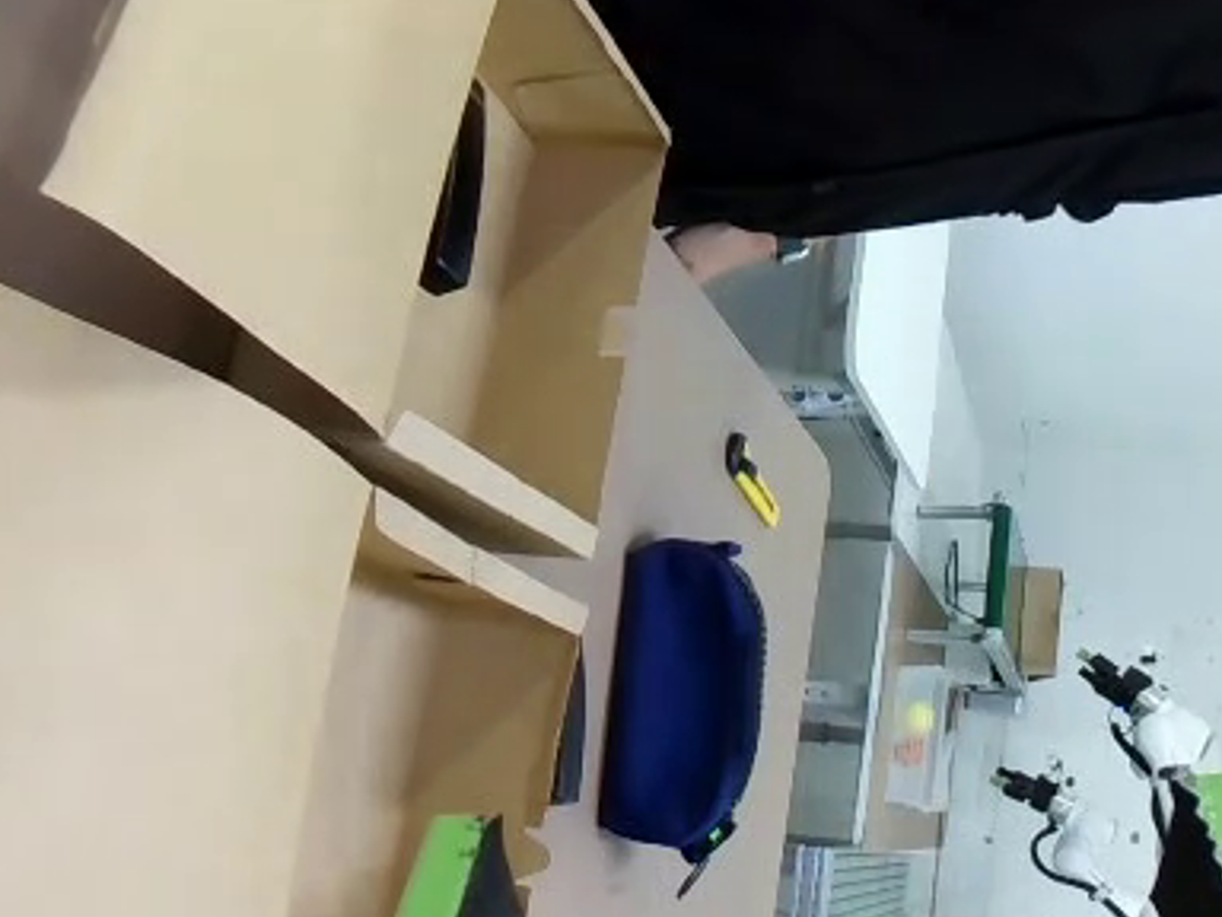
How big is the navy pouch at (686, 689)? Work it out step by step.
True size ≈ 21.3 cm
Edge pixels: (670, 844), (703, 543)
Size in pixels = √((703 − 670)² + (844 − 543)²) = 303 px
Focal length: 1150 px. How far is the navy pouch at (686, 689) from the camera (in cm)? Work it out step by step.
Depth = focal length × true size ÷ size in pixels = 1150 × 21.3 ÷ 303 = 80.8 cm
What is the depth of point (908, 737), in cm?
236.5
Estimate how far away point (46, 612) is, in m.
0.251
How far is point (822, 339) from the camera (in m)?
1.521
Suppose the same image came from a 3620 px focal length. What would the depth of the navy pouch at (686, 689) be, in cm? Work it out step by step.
Depth = focal length × true size ÷ size in pixels = 3620 × 21.3 ÷ 303 = 254.5 cm
